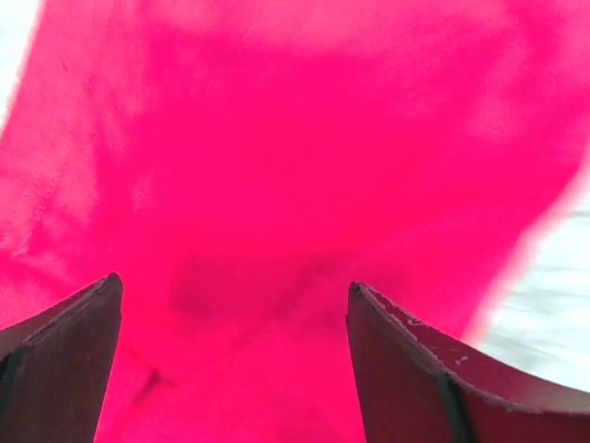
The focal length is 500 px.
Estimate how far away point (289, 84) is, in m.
0.201
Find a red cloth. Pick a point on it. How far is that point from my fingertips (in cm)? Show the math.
Where the fingertips would meet: at (233, 291), depth ~ 14.9 cm
Red cloth: at (267, 115), depth ~ 20.1 cm
Ahead = object depth - fingertip depth = 20.1 - 14.9 = 5.2 cm
Right of the fingertips ~ 1.2 cm
Down from the fingertips ~ -6.5 cm
Distance = sqrt(ahead**2 + right**2 + down**2) = sqrt(5.2**2 + 1.2**2 + (-6.5)**2) = 8.4 cm
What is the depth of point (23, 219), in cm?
19.1
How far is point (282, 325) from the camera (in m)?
0.211
